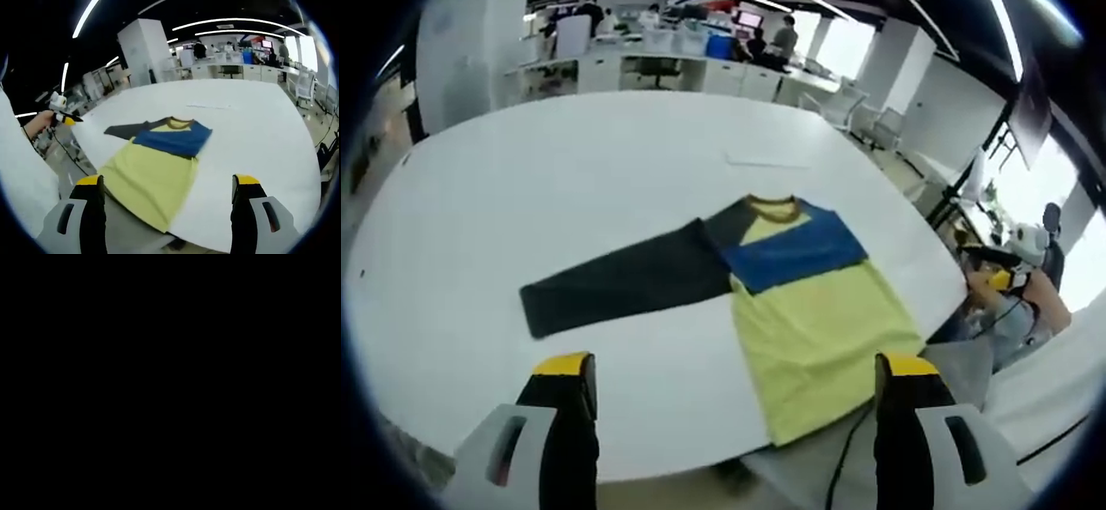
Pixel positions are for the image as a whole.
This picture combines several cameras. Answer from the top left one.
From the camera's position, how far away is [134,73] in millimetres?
3129

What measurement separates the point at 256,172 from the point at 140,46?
3381 mm

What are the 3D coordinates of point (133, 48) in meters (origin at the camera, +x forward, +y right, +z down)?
(2.596, -1.002, -2.293)

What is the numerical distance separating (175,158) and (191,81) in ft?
3.122

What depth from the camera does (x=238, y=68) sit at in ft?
7.835

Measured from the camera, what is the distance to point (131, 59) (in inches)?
112.33

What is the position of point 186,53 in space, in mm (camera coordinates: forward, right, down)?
(2145, 438, -1697)

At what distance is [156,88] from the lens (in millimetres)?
1206

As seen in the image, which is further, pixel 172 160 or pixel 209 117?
pixel 209 117

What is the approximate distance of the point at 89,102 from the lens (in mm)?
4882

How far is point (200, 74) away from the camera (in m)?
2.240

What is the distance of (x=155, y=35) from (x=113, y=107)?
2.809m

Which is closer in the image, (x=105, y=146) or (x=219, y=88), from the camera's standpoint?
(x=105, y=146)

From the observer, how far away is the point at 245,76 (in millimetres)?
1682

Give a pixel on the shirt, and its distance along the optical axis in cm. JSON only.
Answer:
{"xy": [154, 170], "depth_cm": 35.3}

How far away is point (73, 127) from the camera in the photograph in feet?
3.870

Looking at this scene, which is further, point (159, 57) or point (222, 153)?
point (159, 57)

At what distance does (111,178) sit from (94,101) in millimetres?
6240
